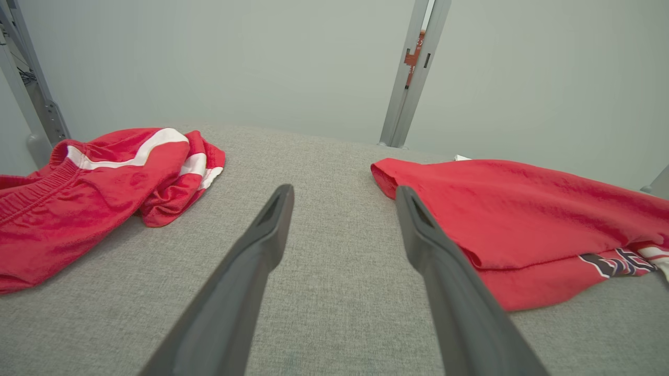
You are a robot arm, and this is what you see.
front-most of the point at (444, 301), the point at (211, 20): the point at (444, 301)
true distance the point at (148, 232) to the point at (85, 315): 0.07 metres
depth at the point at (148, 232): 0.22 metres
